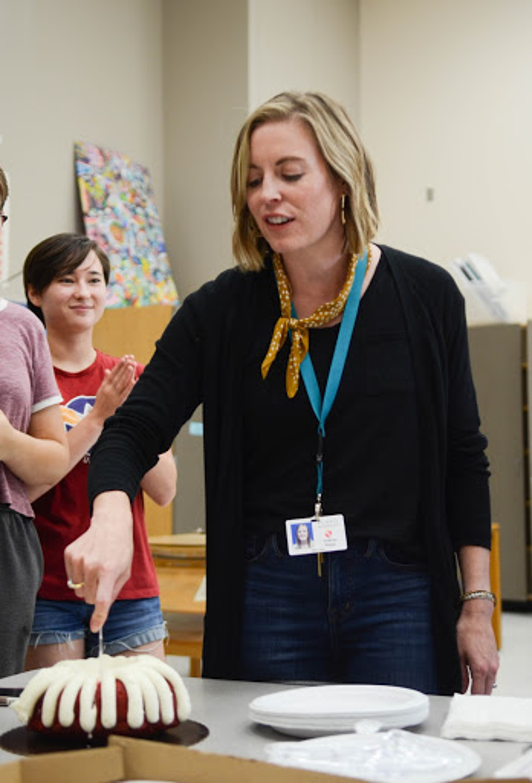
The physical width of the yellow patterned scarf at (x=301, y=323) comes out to 0.06 m.
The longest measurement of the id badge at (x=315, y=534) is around 0.09 m.
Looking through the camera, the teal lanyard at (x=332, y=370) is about 2.35 m away.
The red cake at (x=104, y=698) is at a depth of 1.81 m.
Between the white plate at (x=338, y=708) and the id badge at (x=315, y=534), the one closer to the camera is the white plate.
